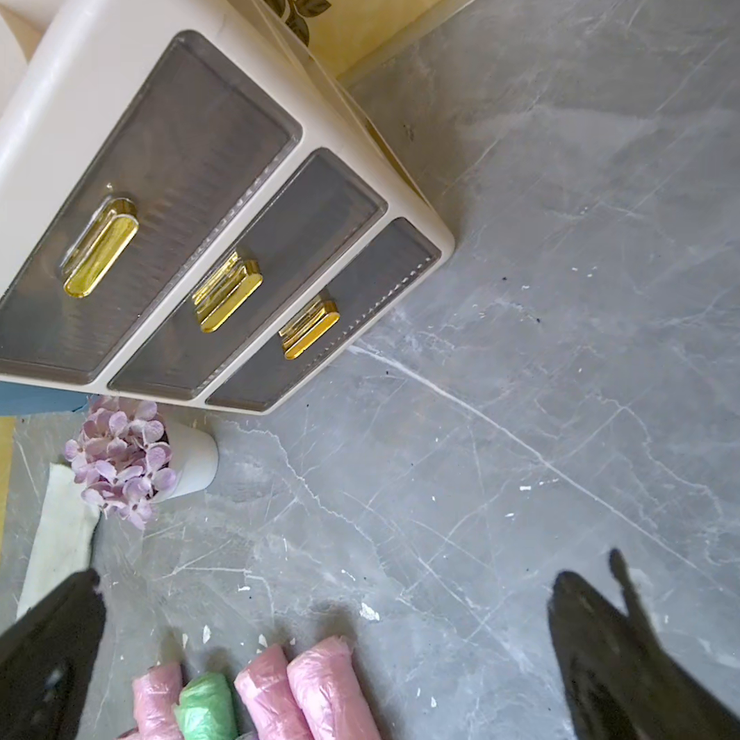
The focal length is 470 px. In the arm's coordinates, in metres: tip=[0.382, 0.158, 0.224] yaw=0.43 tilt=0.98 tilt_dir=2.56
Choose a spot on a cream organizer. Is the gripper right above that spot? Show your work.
Cream organizer: at (128, 210)
Where the gripper would land: (561, 537)
Gap right in the picture ≈ -0.098 m
Gap up in the picture ≈ 0.121 m
Picture right, in the arm's axes = (cos(yaw), sin(yaw)) = (cos(0.43), sin(0.43)) = (0.909, 0.417)
Picture up, in the arm's axes = (-sin(yaw), cos(yaw)) = (-0.417, 0.909)
Move = gap right × picture right + gap up × picture up = -0.098 × (0.909, 0.417) + 0.121 × (-0.417, 0.909) = (-0.140, 0.069) m
Target = tip + move = (0.382, 0.158) + (-0.140, 0.069) = (0.242, 0.227) m
Distance to move = √((-0.140)² + 0.069²) = 0.156 m
Lined up (within 0.02 m)? 0.156 ≥ 0.02, so no
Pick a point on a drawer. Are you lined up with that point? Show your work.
Drawer: at (323, 208)
Where the gripper would land: (561, 537)
Gap right in the picture ≈ -0.060 m
Gap up in the picture ≈ 0.148 m
Picture right, in the arm's axes = (cos(yaw), sin(yaw)) = (cos(0.43), sin(0.43)) = (0.909, 0.417)
Picture up, in the arm's axes = (-sin(yaw), cos(yaw)) = (-0.417, 0.909)
Move = gap right × picture right + gap up × picture up = -0.060 × (0.909, 0.417) + 0.148 × (-0.417, 0.909) = (-0.116, 0.110) m
Target = tip + move = (0.382, 0.158) + (-0.116, 0.110) = (0.266, 0.268) m
Distance to move = √((-0.116)² + 0.110²) = 0.160 m
Lined up (within 0.02 m)? 0.160 ≥ 0.02, so no
